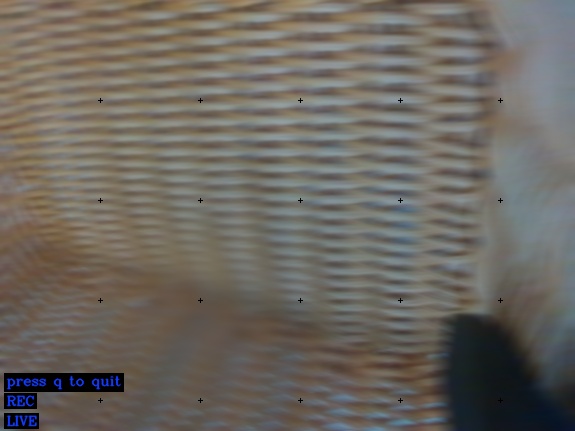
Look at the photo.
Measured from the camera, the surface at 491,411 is 84 mm away.
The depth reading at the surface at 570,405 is 93 mm.
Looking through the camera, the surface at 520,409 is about 85 mm away.
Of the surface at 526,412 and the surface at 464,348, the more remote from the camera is the surface at 464,348.
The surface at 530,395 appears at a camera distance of 89 mm.
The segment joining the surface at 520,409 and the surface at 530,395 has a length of 6 mm.
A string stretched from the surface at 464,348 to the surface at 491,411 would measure 24 mm.
